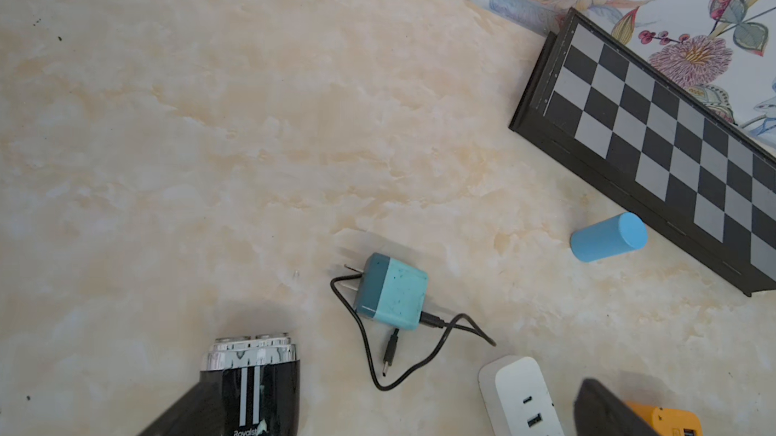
[request] For the fingertips, which is closer: the white power strip at (528, 420) or the black shaver at (252, 413)?
[reply] The black shaver
